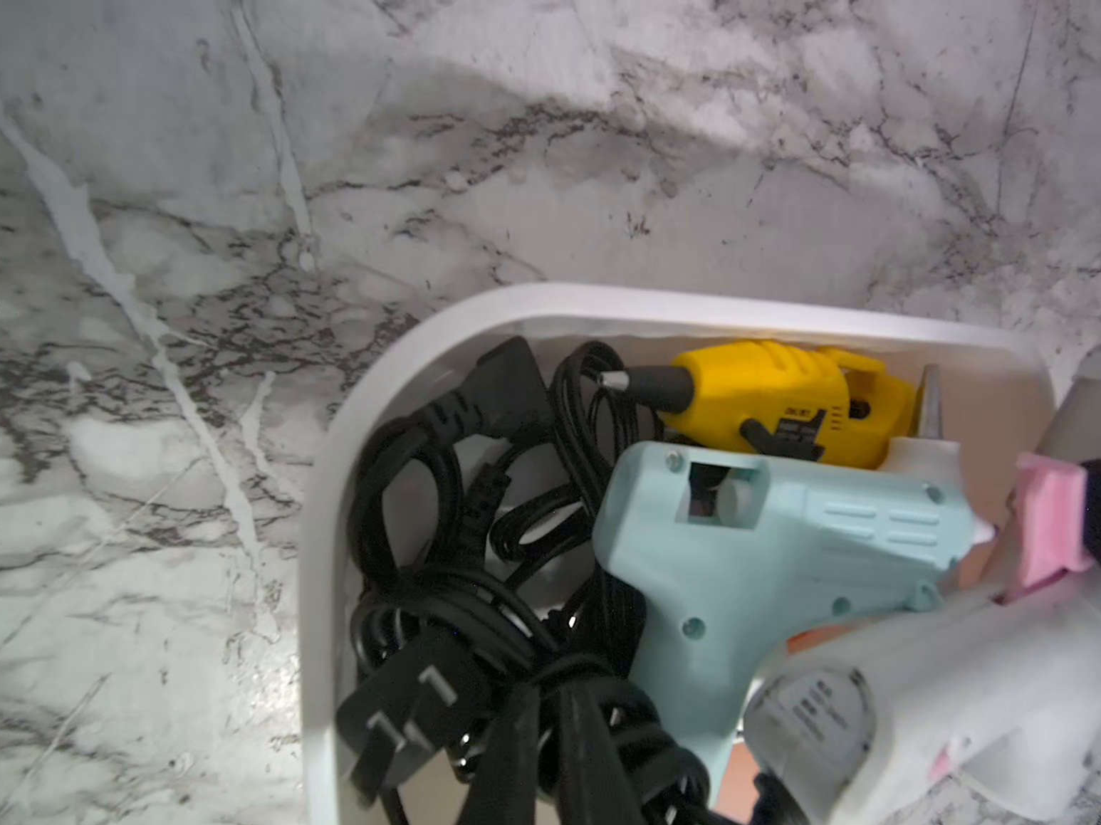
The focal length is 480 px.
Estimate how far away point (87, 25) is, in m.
0.105
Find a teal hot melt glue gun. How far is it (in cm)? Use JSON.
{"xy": [818, 544], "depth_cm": 11.1}
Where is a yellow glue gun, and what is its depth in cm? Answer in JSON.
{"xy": [775, 398], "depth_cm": 13.4}
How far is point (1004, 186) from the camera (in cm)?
22.5
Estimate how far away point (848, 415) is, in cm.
14.7
